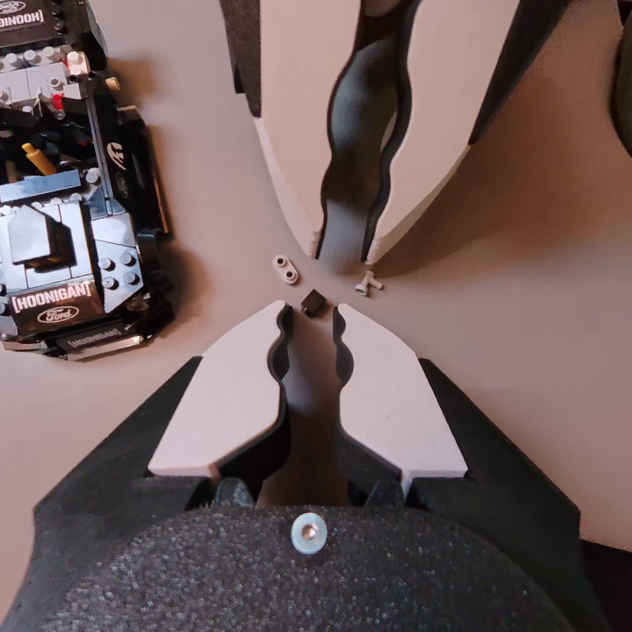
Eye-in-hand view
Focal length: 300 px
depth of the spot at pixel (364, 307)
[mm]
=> about 149 mm
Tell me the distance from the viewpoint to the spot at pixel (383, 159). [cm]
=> about 11.1 cm
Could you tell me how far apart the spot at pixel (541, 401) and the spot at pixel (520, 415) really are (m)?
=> about 0.013 m
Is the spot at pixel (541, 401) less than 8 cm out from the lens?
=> nope
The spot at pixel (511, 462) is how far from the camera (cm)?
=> about 6.4 cm
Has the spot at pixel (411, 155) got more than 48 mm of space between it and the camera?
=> yep
